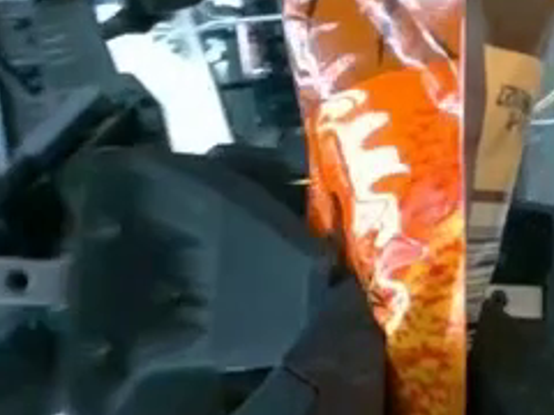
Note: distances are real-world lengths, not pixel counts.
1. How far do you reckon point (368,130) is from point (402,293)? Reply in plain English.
The actual distance between point (368,130) and point (402,293) is close to 0.019 metres.
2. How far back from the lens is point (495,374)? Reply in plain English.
The z-distance from the camera to point (495,374) is 0.072 metres.
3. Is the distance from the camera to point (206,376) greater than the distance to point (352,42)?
Yes
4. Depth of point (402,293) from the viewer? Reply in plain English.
Point (402,293) appears at a camera distance of 0.081 metres.
